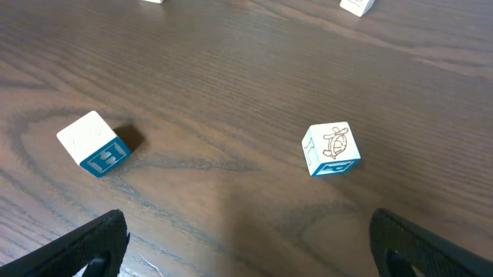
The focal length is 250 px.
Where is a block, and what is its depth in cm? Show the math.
Pixel: (98, 150)
Opposite edges: (76, 121), (111, 168)
Size in the image = sqrt((111 - 76)^2 + (168 - 121)^2) = 59 px
Actual size: about 4.1 cm
Depth = focal length * actual size / size in the image = 250 * 4.1 / 59 = 17.4 cm
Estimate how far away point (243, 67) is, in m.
0.244
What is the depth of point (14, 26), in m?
0.257
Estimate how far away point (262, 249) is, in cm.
16.9
